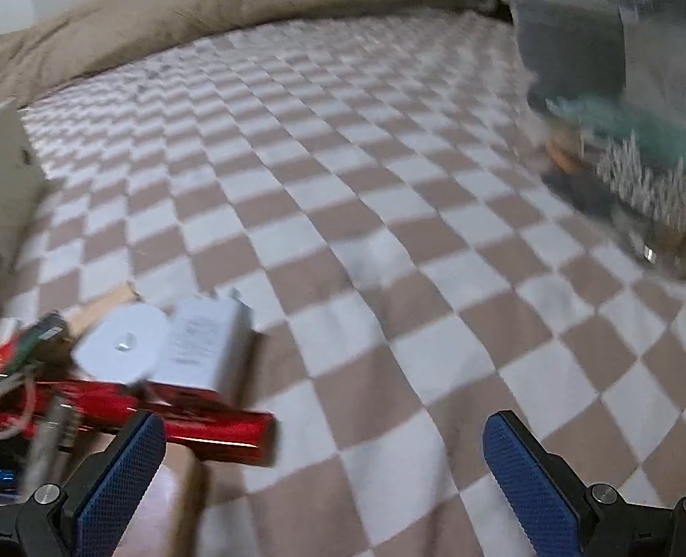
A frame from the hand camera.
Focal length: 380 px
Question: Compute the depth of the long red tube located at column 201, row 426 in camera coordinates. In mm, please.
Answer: 134 mm.

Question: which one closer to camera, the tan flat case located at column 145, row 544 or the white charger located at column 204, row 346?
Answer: The tan flat case.

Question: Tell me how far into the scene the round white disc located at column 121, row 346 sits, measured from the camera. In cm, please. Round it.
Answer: 16 cm.

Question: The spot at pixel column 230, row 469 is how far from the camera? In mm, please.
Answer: 128 mm.

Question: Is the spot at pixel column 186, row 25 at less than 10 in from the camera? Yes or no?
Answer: No.

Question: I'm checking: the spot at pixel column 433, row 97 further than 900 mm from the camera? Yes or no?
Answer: No.

